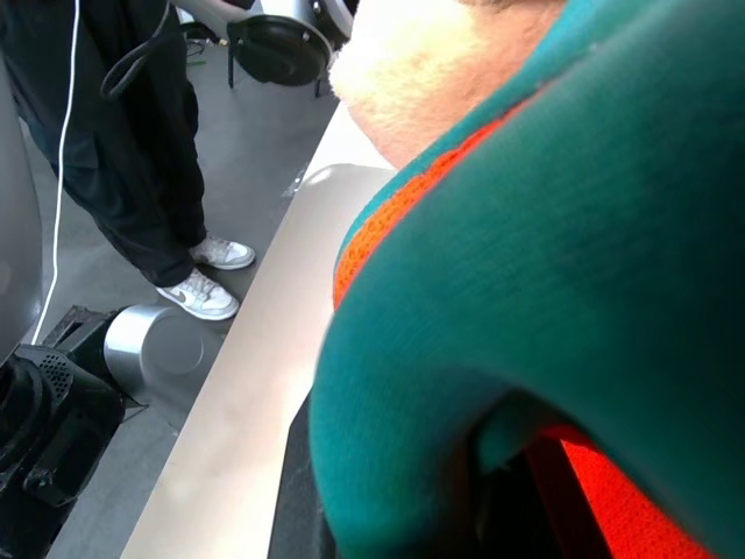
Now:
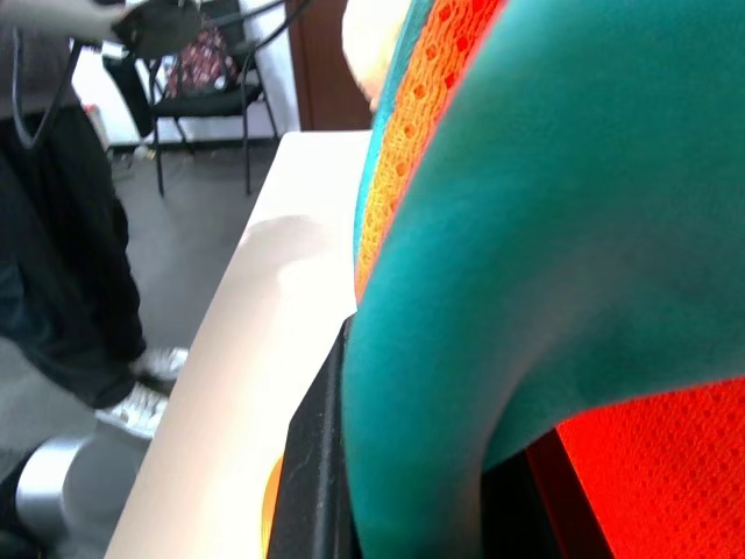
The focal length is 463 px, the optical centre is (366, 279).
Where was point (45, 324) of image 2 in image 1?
[117, 199]
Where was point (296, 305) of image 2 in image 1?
hidden
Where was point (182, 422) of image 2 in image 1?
[244, 303]
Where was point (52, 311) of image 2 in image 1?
[124, 187]
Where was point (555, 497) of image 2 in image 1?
on the gripper
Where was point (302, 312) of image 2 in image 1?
hidden
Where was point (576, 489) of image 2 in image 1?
on the gripper
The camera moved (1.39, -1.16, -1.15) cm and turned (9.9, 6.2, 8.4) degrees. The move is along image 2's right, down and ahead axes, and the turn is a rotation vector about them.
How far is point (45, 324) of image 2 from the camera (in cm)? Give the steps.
Same point in image 1: (117, 199)
Lens distortion: small
Without the rotation = (117, 199) rotated by (-9.9, -6.2, -8.4) degrees = (47, 320)
Shift in y = 320 - 324 = -4 px, too small to triangulate
Depth by eye ≈ 91.1 cm
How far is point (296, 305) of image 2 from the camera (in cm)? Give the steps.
Same point in image 1: hidden, so can't triangulate
Depth by eye ≈ 36.5 cm
